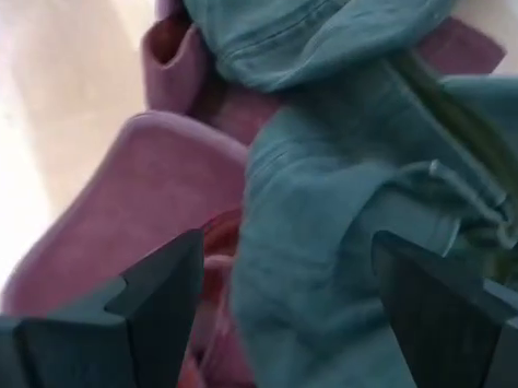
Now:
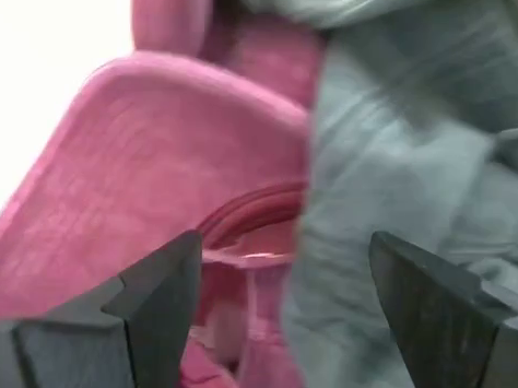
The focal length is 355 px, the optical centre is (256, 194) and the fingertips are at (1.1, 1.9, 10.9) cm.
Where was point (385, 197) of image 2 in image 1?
[289, 214]
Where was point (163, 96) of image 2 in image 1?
[164, 141]
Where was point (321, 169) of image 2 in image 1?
[248, 192]
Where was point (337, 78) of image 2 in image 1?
[275, 126]
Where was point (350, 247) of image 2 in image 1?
[269, 252]
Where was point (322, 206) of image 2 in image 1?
[249, 219]
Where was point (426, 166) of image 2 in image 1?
[319, 190]
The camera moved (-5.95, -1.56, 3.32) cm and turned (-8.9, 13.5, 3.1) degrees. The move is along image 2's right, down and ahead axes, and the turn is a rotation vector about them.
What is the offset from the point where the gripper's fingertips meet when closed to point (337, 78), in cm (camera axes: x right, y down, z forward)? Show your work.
In image 1: (275, 126)
Lens distortion: small
Corrected for the turn = (275, 126) rotated by (8.9, -13.5, -3.1) degrees = (184, 66)
Parallax in x = 184 - 337 = -153 px
Pixels from centre = 184 - 256 = -72 px
Depth = (focal length × move right - pixels from centre × move ahead) / parallax = (355 × (-5.95) - (-72) × 3.32) / (-153) = (-2112.25 - (-239.04)) / (-153) = -1873.21 / (-153) = 12.2 cm
Right of the camera = (x - centre x) × depth / focal length = (337 - 256) × 12.2 / 355 = 2.8 cm
Down from the camera = (y - centre y) × depth / focal length = (78 - 194) × 12.2 / 355 = -4.0 cm
From the fingertips = (right, down, depth) - fingertips = (2.8, -4.0, 12.2) - (1.1, 1.9, 10.9) = (1.7, -5.9, 1.3) cm
If I closed now, would that point be between the fingertips? no
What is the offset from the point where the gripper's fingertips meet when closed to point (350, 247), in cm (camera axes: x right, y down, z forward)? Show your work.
In image 1: (269, 252)
Lens distortion: small
Corrected for the turn = (269, 252) rotated by (8.9, -13.5, -3.1) degrees = (186, 198)
Parallax in x = 186 - 350 = -164 px
Pixels from centre = 186 - 256 = -70 px
Depth = (focal length × move right - pixels from centre × move ahead) / parallax = (355 × (-5.95) - (-70) × 3.32) / (-164) = (-2112.25 - (-232.4)) / (-164) = -1879.85 / (-164) = 11.5 cm
Right of the camera = (x - centre x) × depth / focal length = (350 - 256) × 11.5 / 355 = 3.0 cm
Down from the camera = (y - centre y) × depth / focal length = (247 - 194) × 11.5 / 355 = 1.7 cm
From the fingertips = (right, down, depth) - fingertips = (3.0, 1.7, 11.5) - (1.1, 1.9, 10.9) = (1.9, -0.2, 0.6) cm
If I closed now, would that point be between the fingertips? maybe
